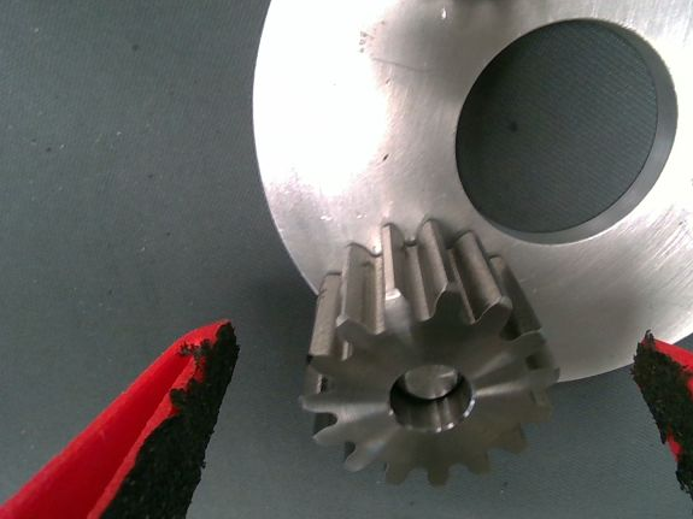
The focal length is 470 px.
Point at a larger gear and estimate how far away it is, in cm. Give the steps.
Location: (432, 365)
Opposite edges: (313, 335), (557, 376)
Span in pixels = sqrt((557 - 313)^2 + (376 - 335)^2) = 247 px
Physical span: about 4.9 cm
Depth = focal length * physical span / span in pixels = 470 * 4.9 / 247 = 9.3 cm
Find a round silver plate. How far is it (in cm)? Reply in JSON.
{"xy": [374, 55], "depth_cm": 9.6}
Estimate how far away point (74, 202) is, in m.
0.111
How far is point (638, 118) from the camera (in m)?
0.112
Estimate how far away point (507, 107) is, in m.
0.109
